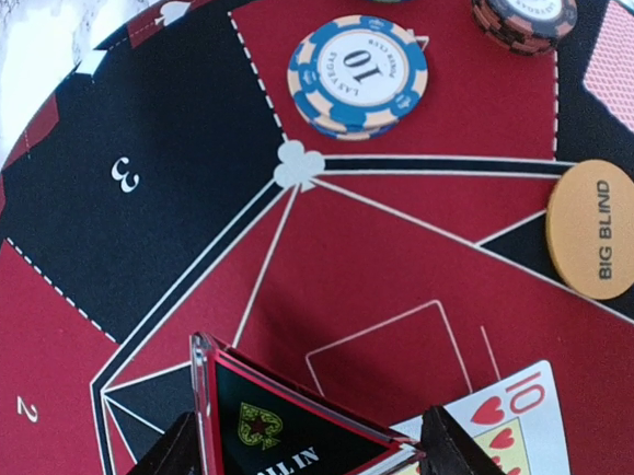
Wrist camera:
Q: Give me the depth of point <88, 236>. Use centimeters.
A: 12.5 centimeters
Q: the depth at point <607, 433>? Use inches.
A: 4.1 inches
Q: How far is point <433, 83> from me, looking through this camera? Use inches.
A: 4.7 inches
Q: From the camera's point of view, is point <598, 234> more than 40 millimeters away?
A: yes
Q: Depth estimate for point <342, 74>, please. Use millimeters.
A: 107 millimeters
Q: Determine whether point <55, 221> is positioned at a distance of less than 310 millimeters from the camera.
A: yes
